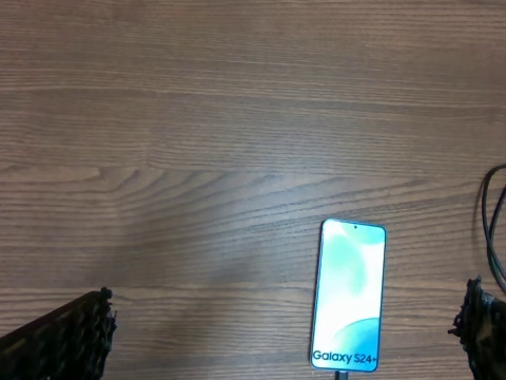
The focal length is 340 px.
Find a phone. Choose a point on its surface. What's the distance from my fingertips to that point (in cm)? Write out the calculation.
Where the fingertips would meet: pixel (272, 312), depth ≈ 9.5 cm
Phone: pixel (353, 243), depth ≈ 38.4 cm
Ahead = object depth - fingertip depth = 38.4 - 9.5 = 28.9 cm
Right of the fingertips ≈ 8.8 cm
Down from the fingertips ≈ 2.5 cm
Total distance = √(ahead² + right² + down²) = √(28.9² + 8.8² + 2.5²) = 30.3 cm
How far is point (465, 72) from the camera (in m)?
0.45
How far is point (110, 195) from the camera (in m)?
0.36
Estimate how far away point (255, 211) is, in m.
0.38
